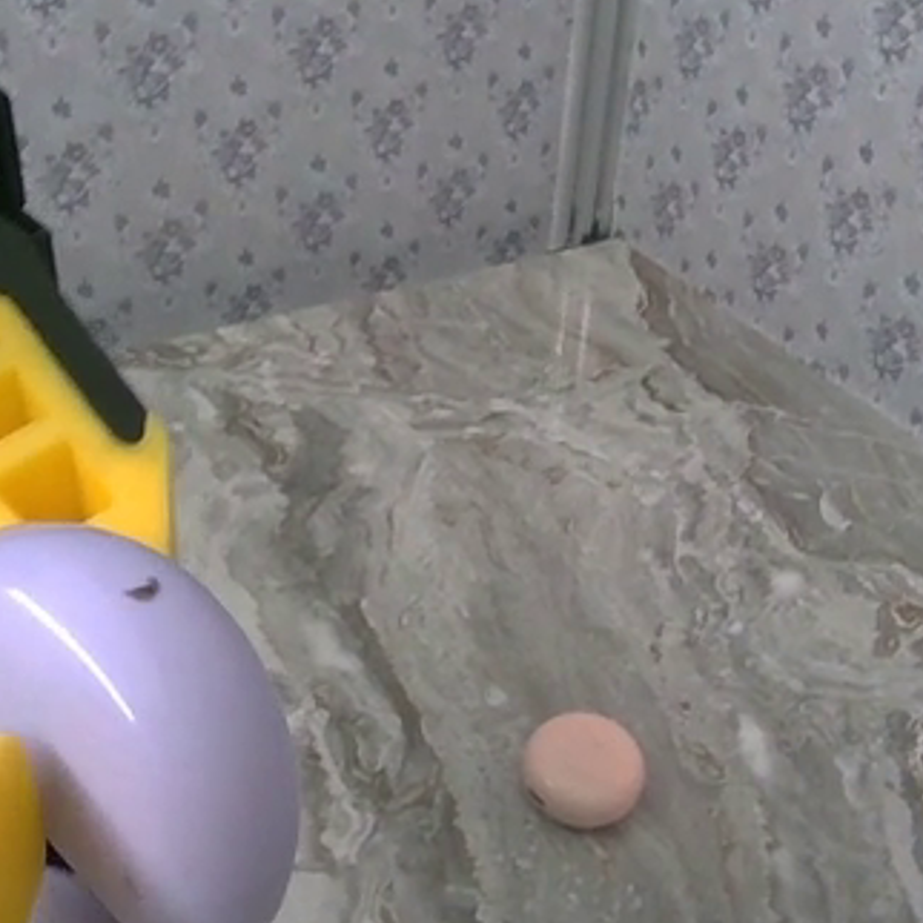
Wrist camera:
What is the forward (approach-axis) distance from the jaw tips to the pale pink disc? Measured along the approach axis, the fingertips are short of the pale pink disc by 26.2 cm.
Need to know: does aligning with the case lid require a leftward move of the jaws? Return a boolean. true
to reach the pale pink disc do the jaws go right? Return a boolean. true
